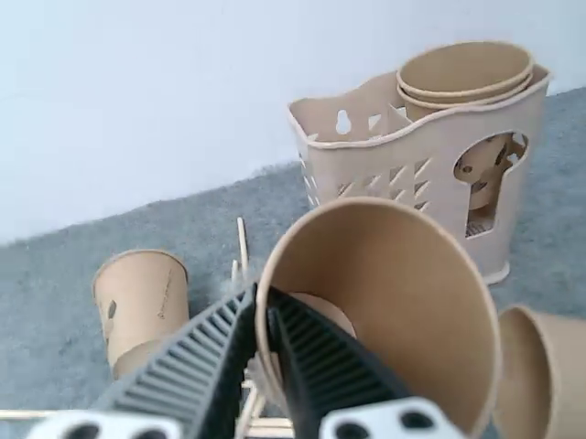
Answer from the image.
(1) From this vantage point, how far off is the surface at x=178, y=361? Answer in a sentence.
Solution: The estimated depth of the surface at x=178, y=361 from the camera is 0.092 metres.
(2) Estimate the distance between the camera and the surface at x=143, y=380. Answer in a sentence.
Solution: Looking through the camera, the surface at x=143, y=380 is about 0.087 metres away.
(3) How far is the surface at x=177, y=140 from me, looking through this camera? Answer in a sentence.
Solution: The surface at x=177, y=140 is at a depth of 0.488 metres.
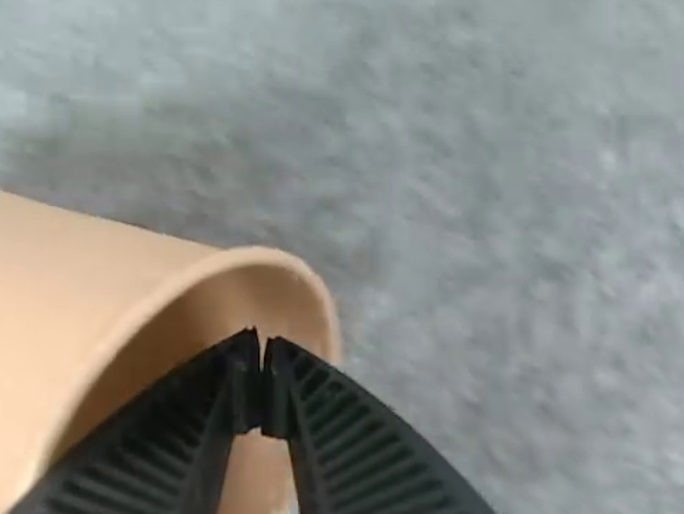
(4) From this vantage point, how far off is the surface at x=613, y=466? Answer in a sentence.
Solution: The estimated depth of the surface at x=613, y=466 from the camera is 0.198 metres.
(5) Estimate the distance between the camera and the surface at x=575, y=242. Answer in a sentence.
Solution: Looking through the camera, the surface at x=575, y=242 is about 0.192 metres away.
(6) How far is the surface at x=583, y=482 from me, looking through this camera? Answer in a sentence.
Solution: The surface at x=583, y=482 is at a depth of 0.198 metres.
